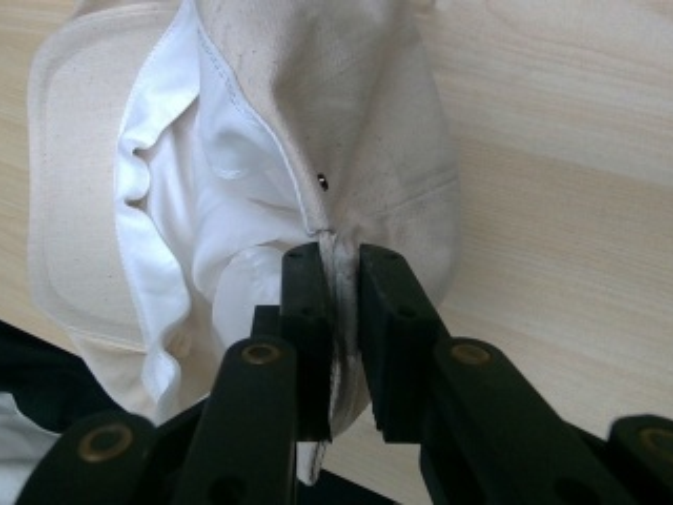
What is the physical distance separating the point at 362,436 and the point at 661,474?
0.681 ft

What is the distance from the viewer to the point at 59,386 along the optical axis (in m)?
0.36

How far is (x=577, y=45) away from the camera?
20.7 centimetres

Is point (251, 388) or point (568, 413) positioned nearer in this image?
point (251, 388)

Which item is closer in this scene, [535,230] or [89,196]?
[535,230]

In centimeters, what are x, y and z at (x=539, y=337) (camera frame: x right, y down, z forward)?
(9.5, 4.0, 22.3)

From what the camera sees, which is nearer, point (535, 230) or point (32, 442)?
point (535, 230)

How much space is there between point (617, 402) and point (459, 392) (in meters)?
0.19

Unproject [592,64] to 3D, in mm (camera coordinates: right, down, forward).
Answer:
(110, -82, 207)

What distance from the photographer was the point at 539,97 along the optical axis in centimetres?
21.2

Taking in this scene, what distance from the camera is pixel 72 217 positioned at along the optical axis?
0.915 feet

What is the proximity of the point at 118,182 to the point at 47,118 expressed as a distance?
68mm

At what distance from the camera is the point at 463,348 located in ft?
0.26

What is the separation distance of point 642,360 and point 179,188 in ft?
0.80

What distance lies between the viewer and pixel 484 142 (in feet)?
0.72

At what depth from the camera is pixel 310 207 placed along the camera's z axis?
11.8 cm

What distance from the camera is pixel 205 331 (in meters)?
0.25

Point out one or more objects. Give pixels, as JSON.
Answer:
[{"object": "cap", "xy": [308, 116]}]
